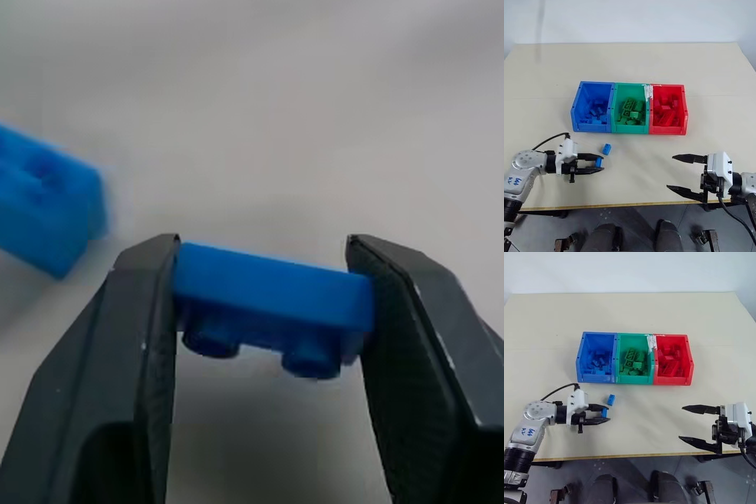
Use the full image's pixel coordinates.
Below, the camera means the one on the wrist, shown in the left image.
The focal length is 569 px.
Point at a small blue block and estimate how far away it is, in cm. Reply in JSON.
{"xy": [267, 289], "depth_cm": 8.7}
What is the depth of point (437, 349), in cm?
6.6
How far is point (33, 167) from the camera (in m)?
0.111
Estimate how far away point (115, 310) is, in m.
0.072
